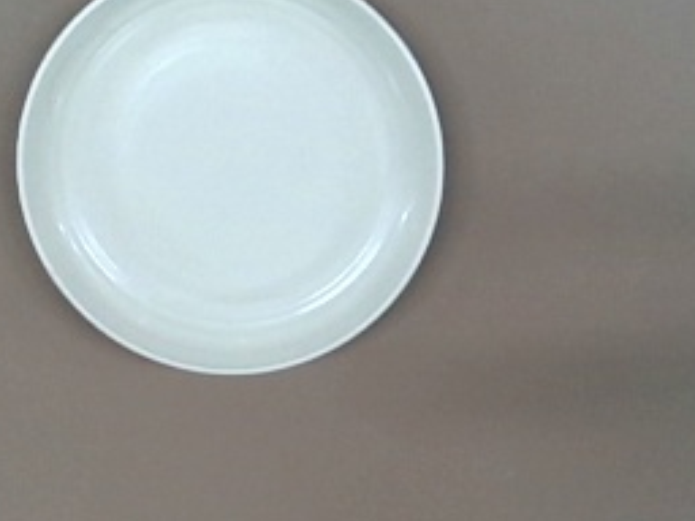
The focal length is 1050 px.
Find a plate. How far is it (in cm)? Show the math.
Position in the image: (229, 153)
Opposite edges: (17, 164), (441, 164)
Apparent size = 441 - 17 = 424 px
True size ~ 19.9 cm
Distance = focal length * true size / apparent size = 1050 * 19.9 / 424 = 49.3 cm
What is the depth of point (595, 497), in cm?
55.5
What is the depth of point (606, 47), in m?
0.497
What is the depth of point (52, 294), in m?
0.532
